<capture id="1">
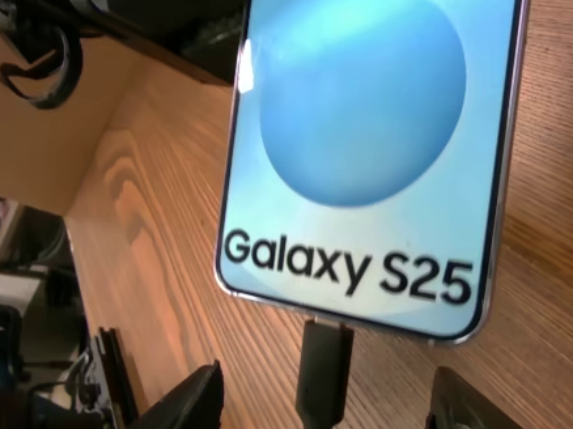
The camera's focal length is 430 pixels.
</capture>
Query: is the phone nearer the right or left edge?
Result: right
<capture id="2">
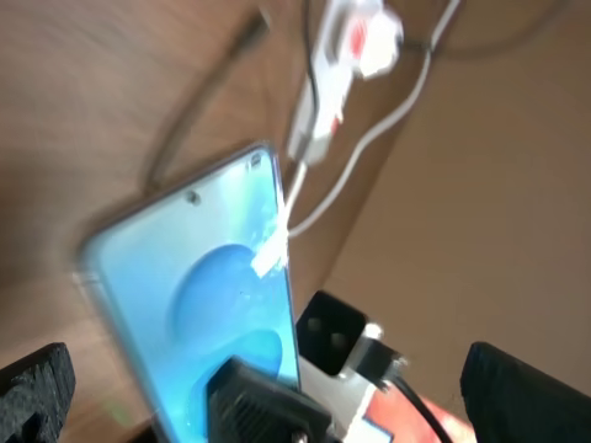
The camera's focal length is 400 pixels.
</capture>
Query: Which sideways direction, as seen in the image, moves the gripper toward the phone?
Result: left
